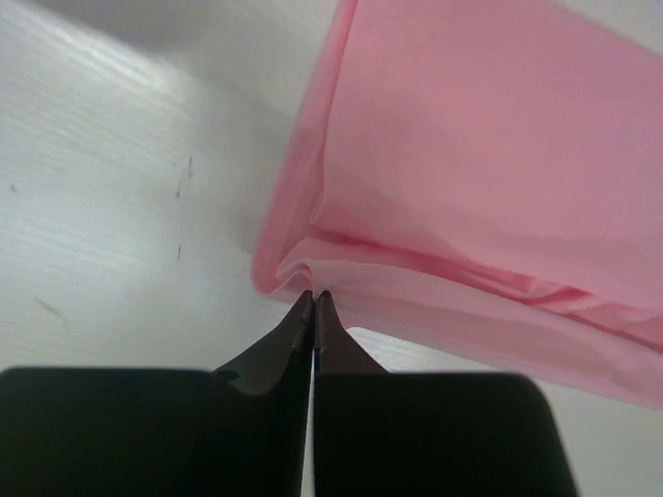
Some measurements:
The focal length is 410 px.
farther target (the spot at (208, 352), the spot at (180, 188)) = spot at (208, 352)
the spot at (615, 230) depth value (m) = 0.260
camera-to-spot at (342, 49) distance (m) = 0.188
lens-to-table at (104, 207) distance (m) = 0.186
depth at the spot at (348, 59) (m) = 0.191
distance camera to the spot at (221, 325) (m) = 0.220
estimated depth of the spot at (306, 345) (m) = 0.099
